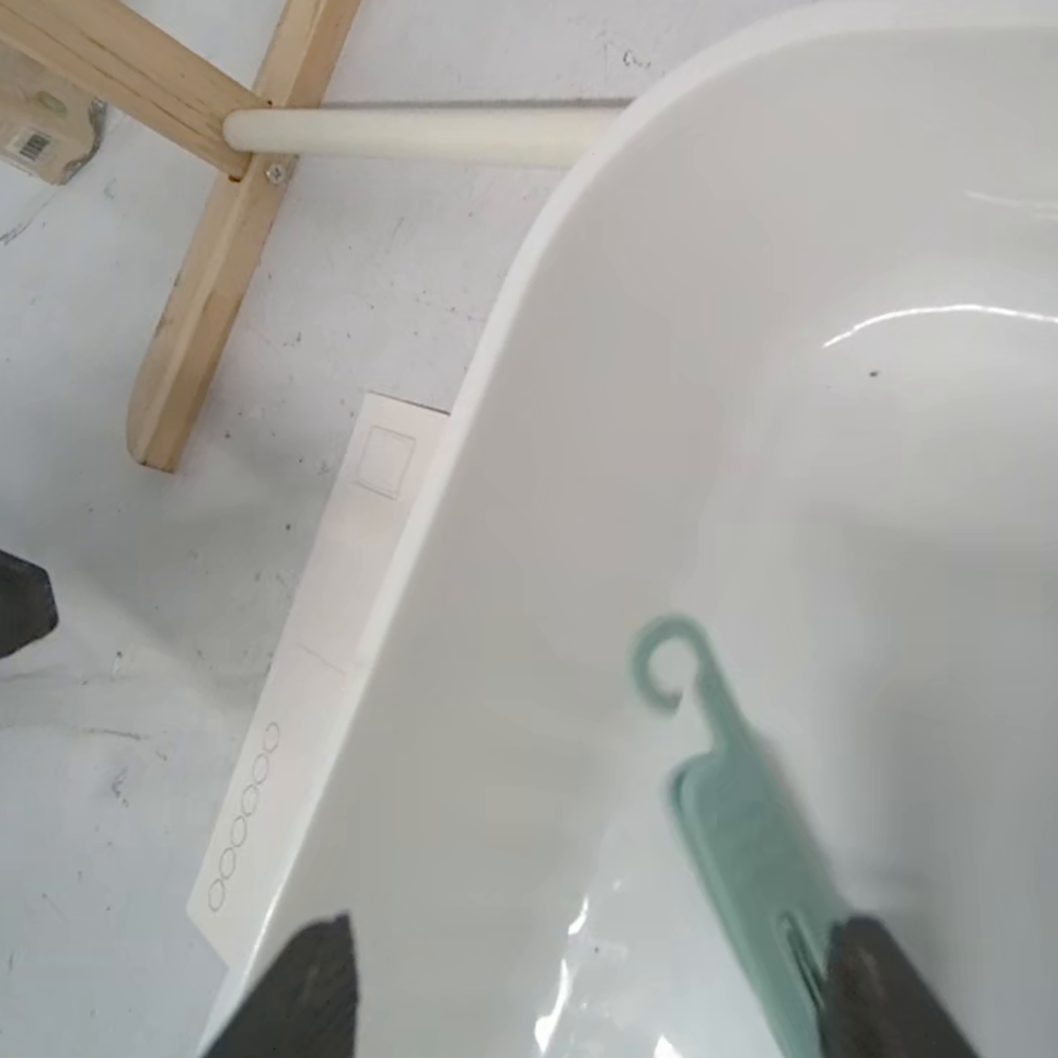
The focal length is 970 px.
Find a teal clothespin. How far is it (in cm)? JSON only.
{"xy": [745, 837], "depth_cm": 16.4}
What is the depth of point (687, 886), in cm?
17.3
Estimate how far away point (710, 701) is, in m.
0.176
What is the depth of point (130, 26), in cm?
30.8
